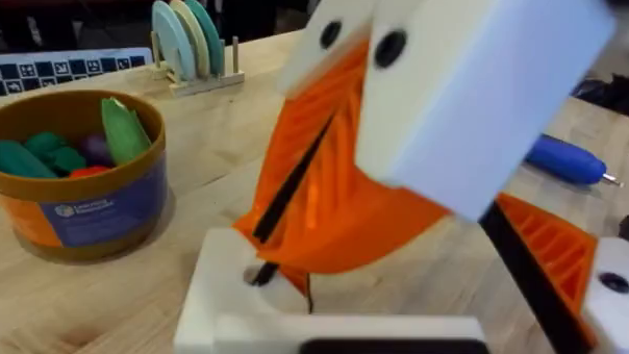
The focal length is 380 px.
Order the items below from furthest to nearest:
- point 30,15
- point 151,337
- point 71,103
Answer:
1. point 30,15
2. point 71,103
3. point 151,337

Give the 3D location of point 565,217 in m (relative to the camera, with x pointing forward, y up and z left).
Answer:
(0.474, -0.050, -0.311)

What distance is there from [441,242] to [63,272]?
1.173ft

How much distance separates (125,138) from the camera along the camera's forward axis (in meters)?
0.336

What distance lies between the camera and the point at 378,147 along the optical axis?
0.096 metres

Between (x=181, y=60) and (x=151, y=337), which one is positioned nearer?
(x=151, y=337)

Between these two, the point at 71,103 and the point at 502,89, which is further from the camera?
the point at 71,103

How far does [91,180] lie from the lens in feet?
0.870

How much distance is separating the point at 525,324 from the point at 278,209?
0.996 feet

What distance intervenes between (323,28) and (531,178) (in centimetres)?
48.8

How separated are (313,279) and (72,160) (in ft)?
0.766

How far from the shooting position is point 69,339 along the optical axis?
26.9cm

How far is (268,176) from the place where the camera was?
0.156 meters

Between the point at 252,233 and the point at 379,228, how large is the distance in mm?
58

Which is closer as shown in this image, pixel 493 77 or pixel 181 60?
pixel 493 77

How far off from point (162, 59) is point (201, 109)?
138 mm

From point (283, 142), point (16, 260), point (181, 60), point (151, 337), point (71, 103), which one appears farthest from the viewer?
point (181, 60)

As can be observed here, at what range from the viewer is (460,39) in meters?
0.085

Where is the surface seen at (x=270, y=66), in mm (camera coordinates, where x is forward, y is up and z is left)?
(715, 209, 84)

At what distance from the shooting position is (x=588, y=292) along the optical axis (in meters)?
0.090

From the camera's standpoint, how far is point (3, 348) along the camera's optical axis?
0.846ft

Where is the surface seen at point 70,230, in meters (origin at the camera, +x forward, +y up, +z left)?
(0.287, -0.041, 0.188)

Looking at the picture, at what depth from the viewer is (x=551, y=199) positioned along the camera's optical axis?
50.1cm
